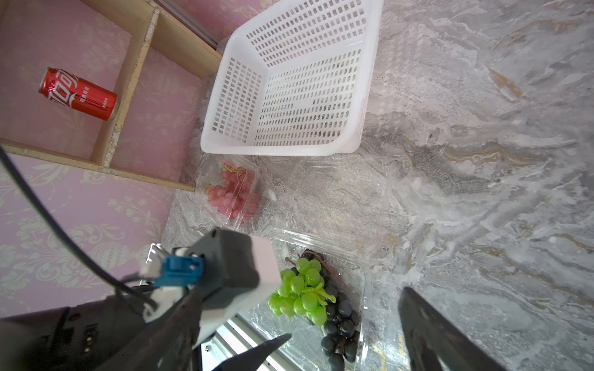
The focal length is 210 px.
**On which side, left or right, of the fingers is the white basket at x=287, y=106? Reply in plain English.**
Left, judging by the image.

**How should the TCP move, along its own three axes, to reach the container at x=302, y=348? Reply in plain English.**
The move is 6 millimeters to the right, 267 millimeters down and 117 millimeters forward.

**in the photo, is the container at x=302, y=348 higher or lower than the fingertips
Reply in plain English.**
The container at x=302, y=348 is lower in the photo.

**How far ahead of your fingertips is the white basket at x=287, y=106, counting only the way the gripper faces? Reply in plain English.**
413 millimeters.

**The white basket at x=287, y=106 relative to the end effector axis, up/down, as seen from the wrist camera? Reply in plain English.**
The white basket at x=287, y=106 is 23 millimeters up.

